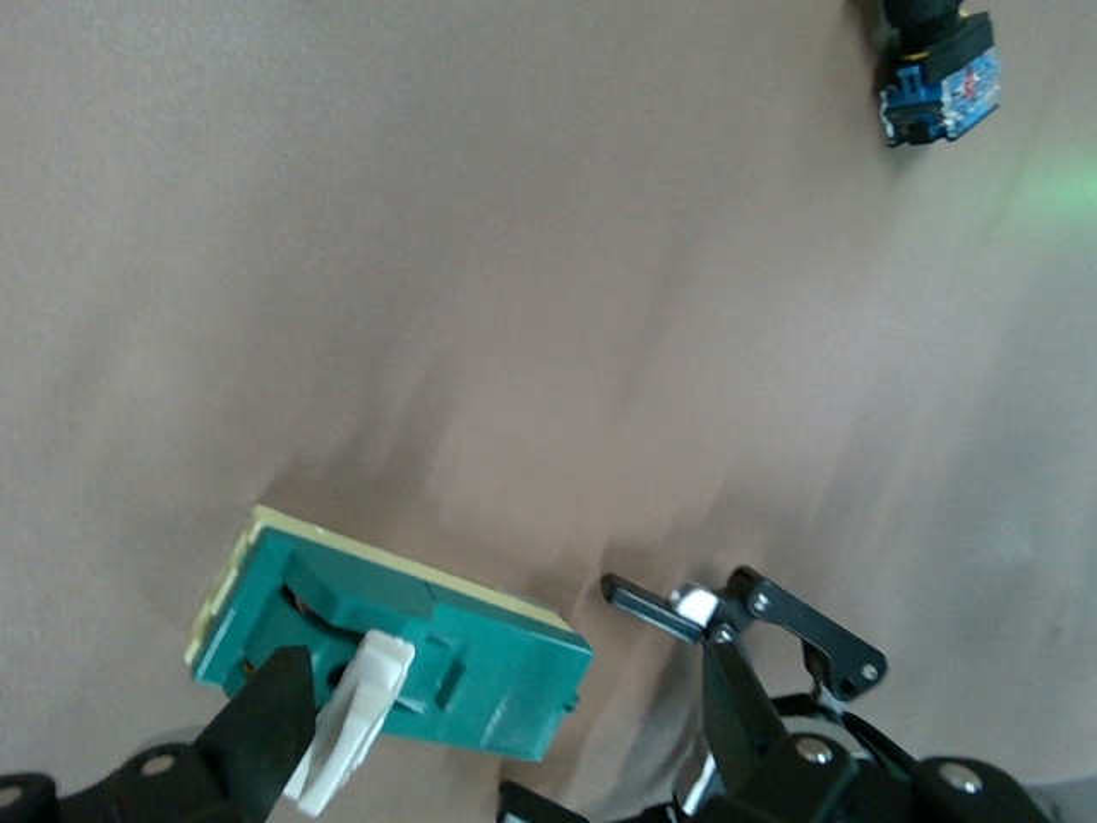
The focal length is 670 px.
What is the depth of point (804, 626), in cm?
24.6
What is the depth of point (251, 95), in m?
0.174
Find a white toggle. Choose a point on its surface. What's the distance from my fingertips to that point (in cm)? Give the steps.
Where the fingertips would meet: pixel (508, 655), depth ≈ 16.4 cm
White toggle: pixel (352, 719), depth ≈ 14.7 cm
Ahead = object depth − fingertip depth = 14.7 − 16.4 = -1.7 cm
Right of the fingertips ≈ -3.4 cm
Down from the fingertips ≈ 0.8 cm
Straight-line distance = √(ahead² + right² + down²) = √((-1.7)² + (-3.4)² + 0.8²) = 3.9 cm
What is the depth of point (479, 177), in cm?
20.7
